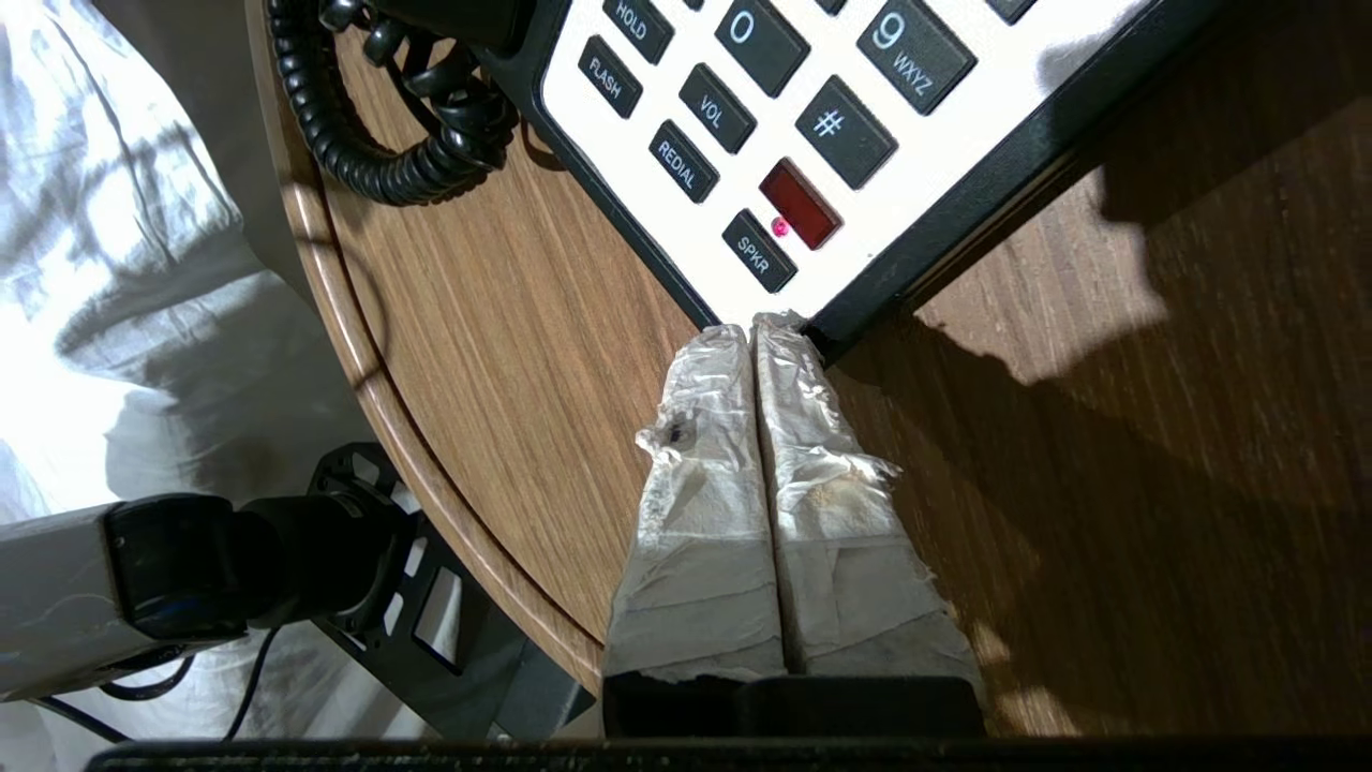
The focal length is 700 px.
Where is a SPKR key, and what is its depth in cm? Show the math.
Position in the image: (760, 249)
Opposite edges: (733, 221), (785, 284)
Apparent size = sqrt((785 - 733)^2 + (284 - 221)^2) = 82 px
Actual size ≈ 1.5 cm
Distance = focal length * actual size / apparent size = 700 * 1.5 / 82 = 12.8 cm
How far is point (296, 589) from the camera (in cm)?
45.8
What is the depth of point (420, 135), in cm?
22.2
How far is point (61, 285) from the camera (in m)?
0.386
